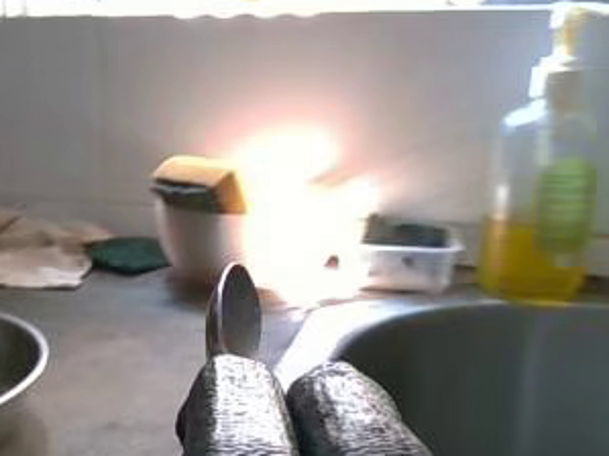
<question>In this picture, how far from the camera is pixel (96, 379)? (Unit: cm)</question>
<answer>Around 40.1 cm</answer>
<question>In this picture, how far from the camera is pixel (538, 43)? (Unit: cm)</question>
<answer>Around 61.0 cm</answer>
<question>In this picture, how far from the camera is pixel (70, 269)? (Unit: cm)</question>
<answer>Around 60.5 cm</answer>
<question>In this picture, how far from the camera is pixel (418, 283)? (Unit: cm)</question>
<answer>Around 57.7 cm</answer>
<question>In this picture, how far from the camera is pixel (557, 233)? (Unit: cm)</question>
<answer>Around 55.7 cm</answer>
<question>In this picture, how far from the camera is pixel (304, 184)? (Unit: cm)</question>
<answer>Around 66.8 cm</answer>
